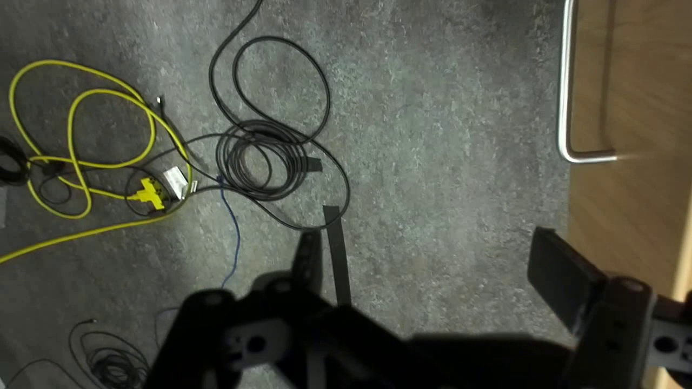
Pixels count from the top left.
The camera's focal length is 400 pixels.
1. Work out how far pixel <318, 273> is from the camera's viewpoint. (in millimetres) A rough figure will do.
145 millimetres
2. Less than 510 millimetres from the camera: is that where pixel <483, 248> is? True or false?
false
3. Say which is nearer to the lens: pixel <303, 158> or pixel <133, 206>.
pixel <303, 158>
